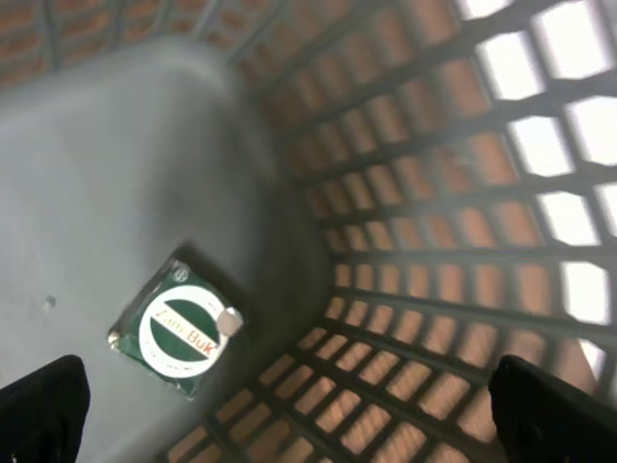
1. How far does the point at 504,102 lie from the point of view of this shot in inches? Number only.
6.7
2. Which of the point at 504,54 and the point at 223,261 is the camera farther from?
point at 223,261
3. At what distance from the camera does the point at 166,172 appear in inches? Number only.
10.7
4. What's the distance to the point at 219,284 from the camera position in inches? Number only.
11.3
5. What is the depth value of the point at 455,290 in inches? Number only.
9.3
